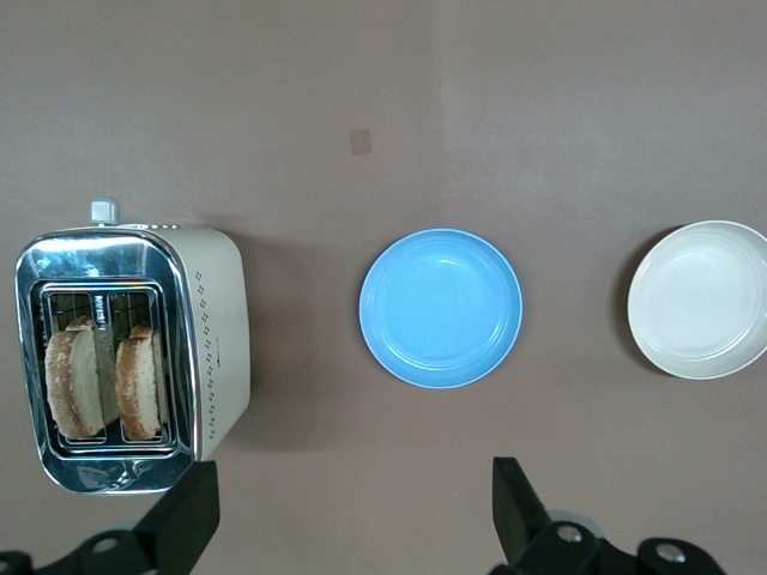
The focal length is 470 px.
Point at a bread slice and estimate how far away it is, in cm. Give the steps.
Position in the image: (134, 365)
Edges: (134, 327), (139, 440)
Size in the image = sqrt((139 - 134)^2 + (440 - 327)^2) = 113 px
True size ≈ 9.7 cm
Depth = focal length * true size / size in the image = 470 * 9.7 / 113 = 40.3 cm
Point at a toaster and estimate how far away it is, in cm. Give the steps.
Position in the image: (169, 278)
Edges: (126, 225), (145, 491)
Size in the image = sqrt((145 - 126)^2 + (491 - 225)^2) = 267 px
True size ≈ 24.9 cm
Depth = focal length * true size / size in the image = 470 * 24.9 / 267 = 43.8 cm
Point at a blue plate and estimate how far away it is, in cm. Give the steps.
Position in the image: (440, 300)
Edges: (360, 308), (521, 308)
Size in the image = 521 - 360 = 161 px
True size ≈ 19.8 cm
Depth = focal length * true size / size in the image = 470 * 19.8 / 161 = 57.8 cm
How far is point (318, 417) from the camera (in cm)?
60.9
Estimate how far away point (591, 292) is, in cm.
58.5
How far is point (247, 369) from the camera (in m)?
0.57
